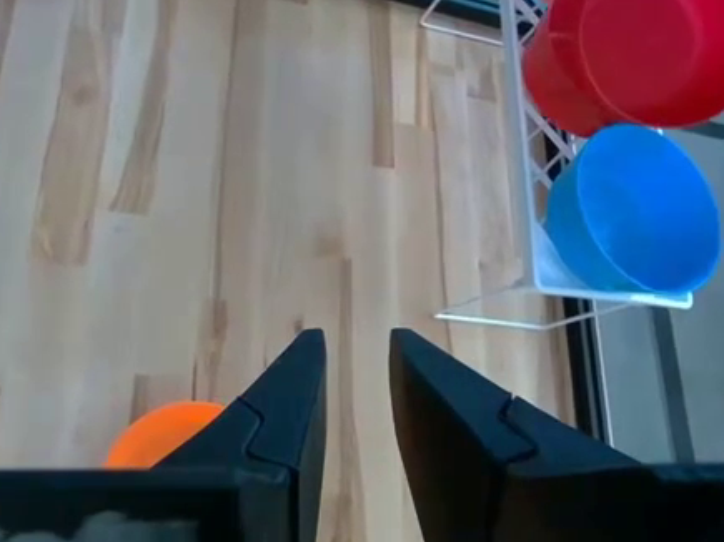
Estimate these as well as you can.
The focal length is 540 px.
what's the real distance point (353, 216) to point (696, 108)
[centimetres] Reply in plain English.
My estimate is 27.0 cm.

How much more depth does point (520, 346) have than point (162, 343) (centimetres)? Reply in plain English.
Point (520, 346) sits 12.4 cm further back.

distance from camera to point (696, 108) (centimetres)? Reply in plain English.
Depth: 37.9 cm.

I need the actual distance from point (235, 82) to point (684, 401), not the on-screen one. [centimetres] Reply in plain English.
My estimate is 179.7 cm.

